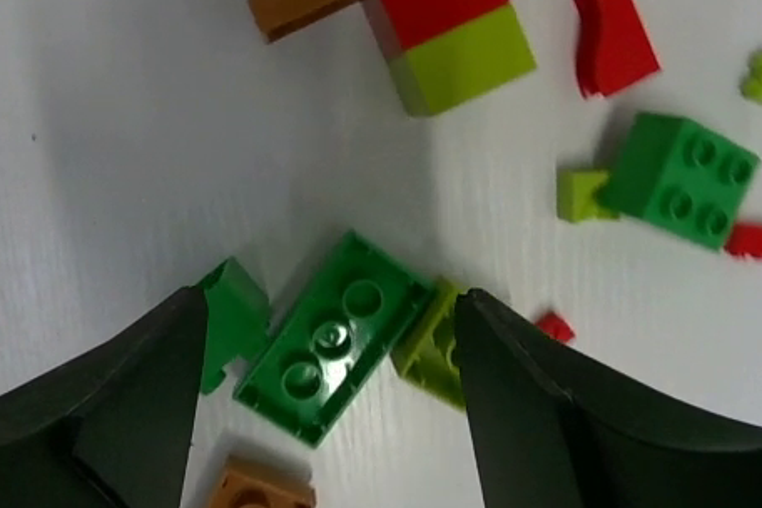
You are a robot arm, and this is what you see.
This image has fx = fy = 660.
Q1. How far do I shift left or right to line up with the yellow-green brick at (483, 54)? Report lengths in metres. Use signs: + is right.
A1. 0.041

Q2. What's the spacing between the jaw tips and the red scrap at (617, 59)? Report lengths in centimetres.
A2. 11.8

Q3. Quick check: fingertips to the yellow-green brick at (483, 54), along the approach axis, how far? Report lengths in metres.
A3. 0.064

